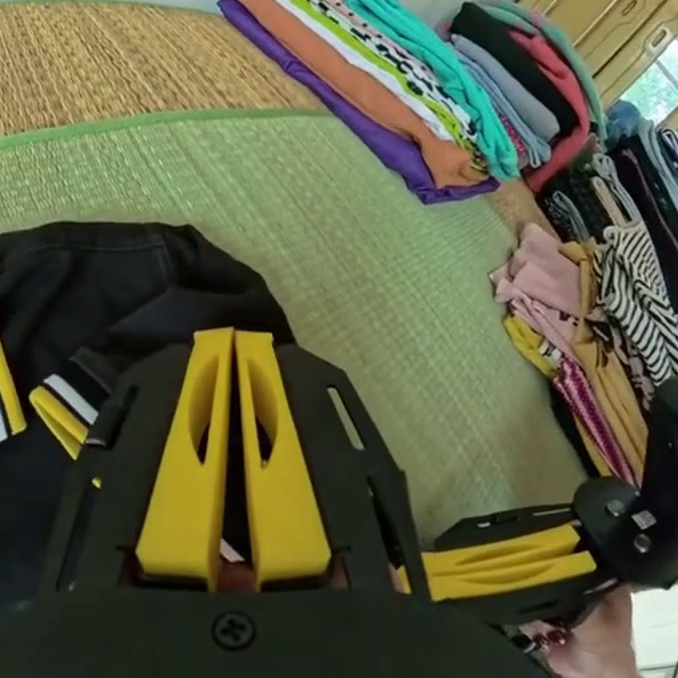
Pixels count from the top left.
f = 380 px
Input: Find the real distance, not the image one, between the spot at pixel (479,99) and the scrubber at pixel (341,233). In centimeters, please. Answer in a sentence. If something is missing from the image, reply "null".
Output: null
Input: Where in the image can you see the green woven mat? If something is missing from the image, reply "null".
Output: (336,230)
